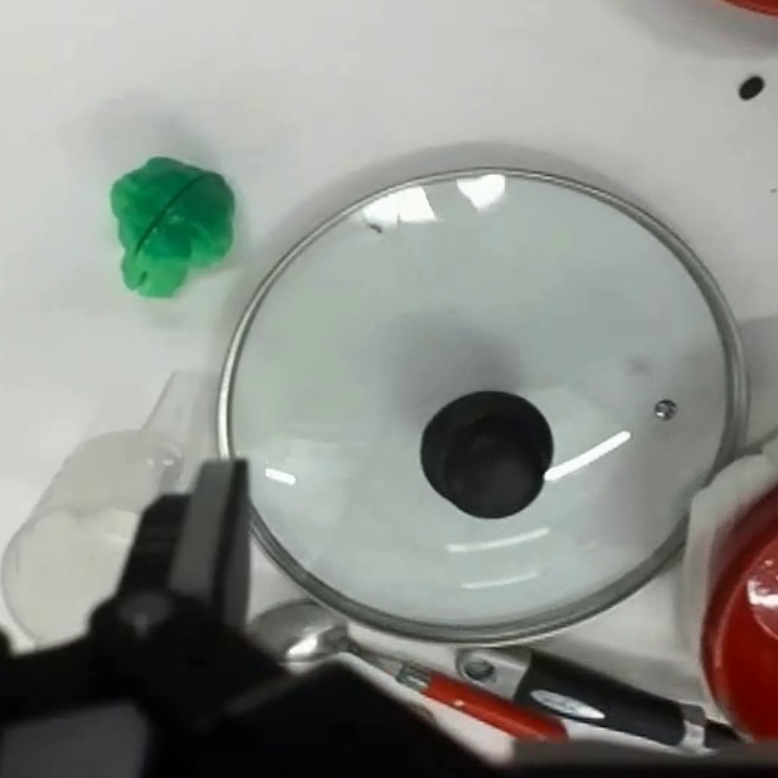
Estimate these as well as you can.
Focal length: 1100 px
The true width of the green vegetable is 4.6 cm.
In this image, the depth of the green vegetable is roughly 43.7 cm.
